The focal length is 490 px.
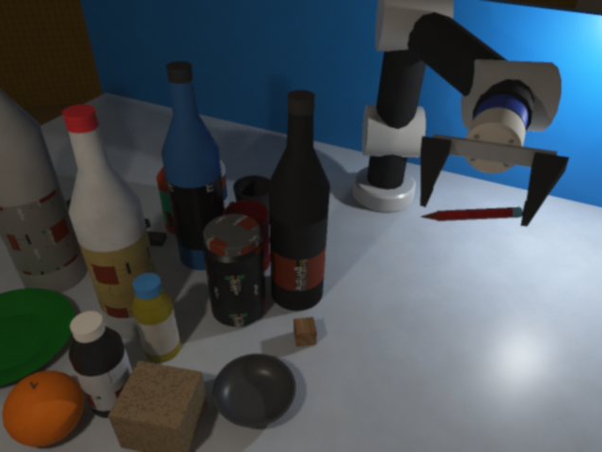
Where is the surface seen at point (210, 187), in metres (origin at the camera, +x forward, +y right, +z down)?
(0.662, -0.123, -0.052)

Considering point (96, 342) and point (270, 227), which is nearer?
point (96, 342)

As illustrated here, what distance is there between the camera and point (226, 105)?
112.1cm

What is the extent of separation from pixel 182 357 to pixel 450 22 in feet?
1.837

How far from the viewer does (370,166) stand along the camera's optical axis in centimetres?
86.3

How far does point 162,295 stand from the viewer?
0.563m

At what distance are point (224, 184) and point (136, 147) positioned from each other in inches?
11.87

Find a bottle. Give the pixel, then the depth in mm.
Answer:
(18, 184), 587 mm

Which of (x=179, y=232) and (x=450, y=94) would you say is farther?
(x=450, y=94)

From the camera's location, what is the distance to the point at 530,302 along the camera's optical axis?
2.300 ft

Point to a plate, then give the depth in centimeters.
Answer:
(2,338), 63.0 centimeters

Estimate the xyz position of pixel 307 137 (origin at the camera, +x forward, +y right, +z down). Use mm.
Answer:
(542, 7, -98)

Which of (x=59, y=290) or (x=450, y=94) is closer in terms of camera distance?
(x=59, y=290)

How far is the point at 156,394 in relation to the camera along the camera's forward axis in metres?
0.504

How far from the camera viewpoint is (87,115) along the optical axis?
475 mm

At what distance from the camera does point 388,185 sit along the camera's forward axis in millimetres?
860

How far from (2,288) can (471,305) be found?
67.5 centimetres

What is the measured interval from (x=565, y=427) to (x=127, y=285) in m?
0.535

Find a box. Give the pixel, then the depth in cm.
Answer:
(159,409), 49.0 cm

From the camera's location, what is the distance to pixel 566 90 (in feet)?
2.659
